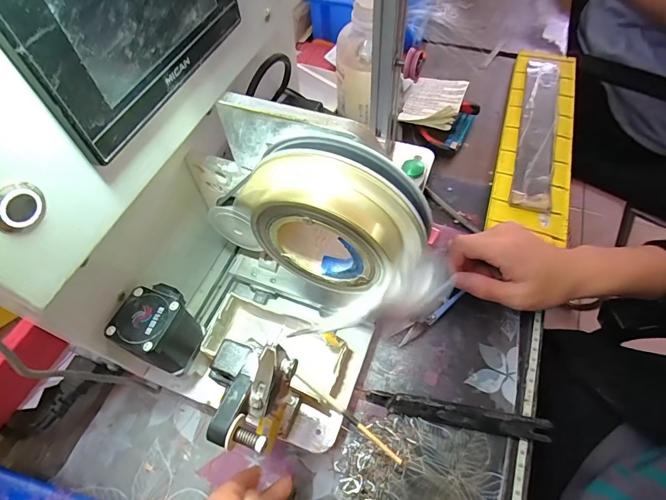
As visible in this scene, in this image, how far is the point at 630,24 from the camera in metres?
0.646

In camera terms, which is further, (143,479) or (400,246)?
(143,479)

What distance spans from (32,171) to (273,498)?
9.24 inches

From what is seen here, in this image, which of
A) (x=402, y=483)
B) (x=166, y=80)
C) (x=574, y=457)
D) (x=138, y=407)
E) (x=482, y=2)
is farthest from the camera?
(x=482, y=2)

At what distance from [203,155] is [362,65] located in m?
0.214

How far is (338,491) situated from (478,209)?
313 millimetres

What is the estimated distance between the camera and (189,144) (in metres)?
0.290

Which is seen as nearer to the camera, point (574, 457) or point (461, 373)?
point (461, 373)

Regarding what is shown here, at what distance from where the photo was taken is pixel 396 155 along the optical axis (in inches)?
18.86

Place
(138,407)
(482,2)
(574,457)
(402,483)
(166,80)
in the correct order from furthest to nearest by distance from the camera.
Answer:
(482,2) → (574,457) → (138,407) → (402,483) → (166,80)

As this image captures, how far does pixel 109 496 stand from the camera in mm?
308

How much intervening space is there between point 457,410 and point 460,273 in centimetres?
11.7

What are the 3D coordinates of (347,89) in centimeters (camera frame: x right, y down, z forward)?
(1.7, -18.4, 44.5)

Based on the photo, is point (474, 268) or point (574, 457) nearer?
point (474, 268)

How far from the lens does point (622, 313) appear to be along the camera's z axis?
0.380 metres

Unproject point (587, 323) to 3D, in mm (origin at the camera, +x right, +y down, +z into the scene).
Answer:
(322, 93, 491)

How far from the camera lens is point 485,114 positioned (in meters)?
0.515

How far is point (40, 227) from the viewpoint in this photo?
0.171 meters

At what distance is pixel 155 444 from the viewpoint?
0.328 meters

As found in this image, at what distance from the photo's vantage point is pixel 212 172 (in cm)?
30.0

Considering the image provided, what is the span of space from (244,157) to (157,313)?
0.124 metres

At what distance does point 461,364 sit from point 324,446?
14.1cm

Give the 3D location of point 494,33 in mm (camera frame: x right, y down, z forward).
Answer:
(250, -335, 601)
